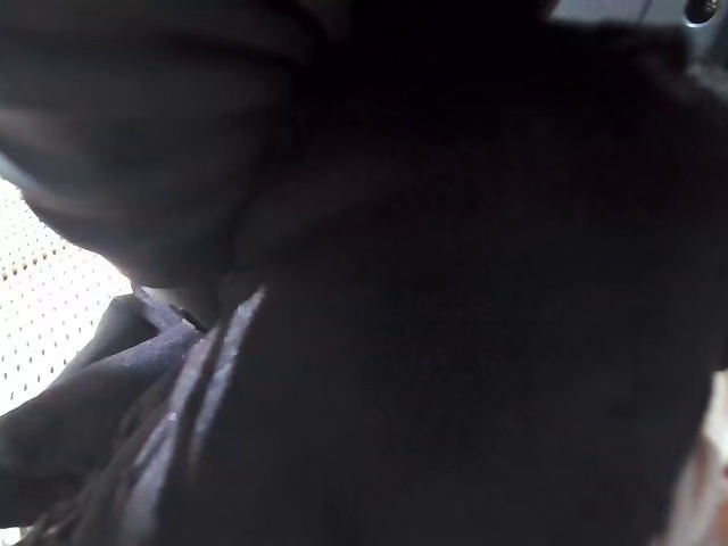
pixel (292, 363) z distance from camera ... 5.4 cm
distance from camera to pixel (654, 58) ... 6.3 cm
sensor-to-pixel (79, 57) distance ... 4.5 cm
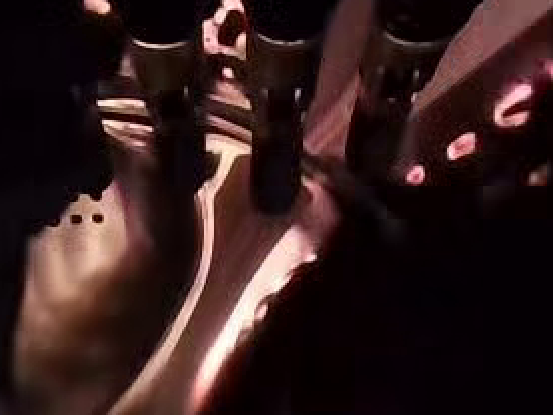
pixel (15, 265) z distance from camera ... 6.8 cm
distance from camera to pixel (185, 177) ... 14.5 cm
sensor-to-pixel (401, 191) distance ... 15.8 cm
